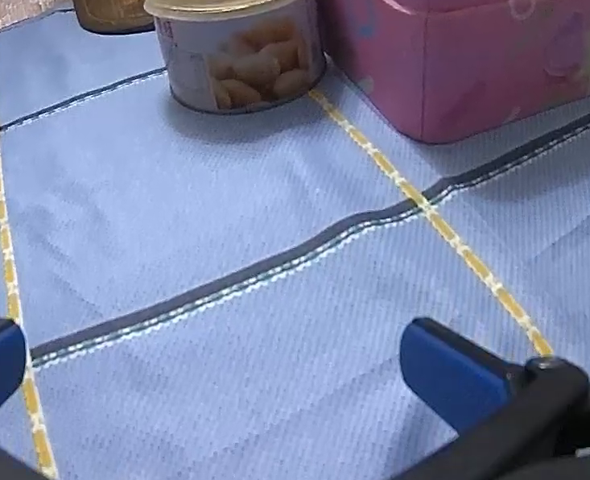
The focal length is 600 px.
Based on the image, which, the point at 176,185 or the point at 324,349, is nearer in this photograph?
the point at 324,349

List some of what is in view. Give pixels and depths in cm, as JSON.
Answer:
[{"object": "pink tin", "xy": [529, 57], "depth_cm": 23.2}]

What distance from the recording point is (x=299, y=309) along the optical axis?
0.196 metres

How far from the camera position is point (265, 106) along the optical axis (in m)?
0.277

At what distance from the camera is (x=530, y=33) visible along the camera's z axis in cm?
22.3

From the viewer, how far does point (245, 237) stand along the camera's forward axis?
22.0 centimetres

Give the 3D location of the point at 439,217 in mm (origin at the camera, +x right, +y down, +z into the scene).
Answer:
(54, -8, 220)

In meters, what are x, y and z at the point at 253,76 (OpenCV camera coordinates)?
(-0.018, -0.074, 0.265)

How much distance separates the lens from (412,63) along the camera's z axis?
0.746 ft

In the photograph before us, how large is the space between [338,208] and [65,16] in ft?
1.025

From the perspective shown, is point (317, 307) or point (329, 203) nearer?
point (317, 307)

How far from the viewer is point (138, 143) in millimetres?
270

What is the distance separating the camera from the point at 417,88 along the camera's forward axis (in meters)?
0.233

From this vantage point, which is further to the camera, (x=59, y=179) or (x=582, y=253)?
(x=59, y=179)

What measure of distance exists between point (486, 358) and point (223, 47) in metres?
0.190

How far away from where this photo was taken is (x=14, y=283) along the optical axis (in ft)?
0.692

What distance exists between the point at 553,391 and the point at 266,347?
0.365ft

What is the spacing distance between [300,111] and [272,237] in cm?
8.0
